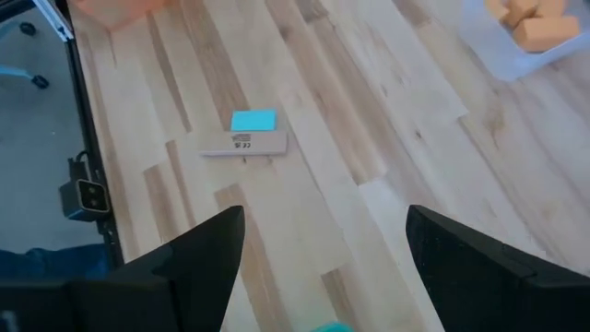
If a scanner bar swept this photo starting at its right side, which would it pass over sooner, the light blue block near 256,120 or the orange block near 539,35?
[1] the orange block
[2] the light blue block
1

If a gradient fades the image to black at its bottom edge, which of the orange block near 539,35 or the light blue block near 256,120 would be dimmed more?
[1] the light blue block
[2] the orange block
1

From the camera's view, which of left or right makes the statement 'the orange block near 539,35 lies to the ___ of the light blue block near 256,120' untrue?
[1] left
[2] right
1

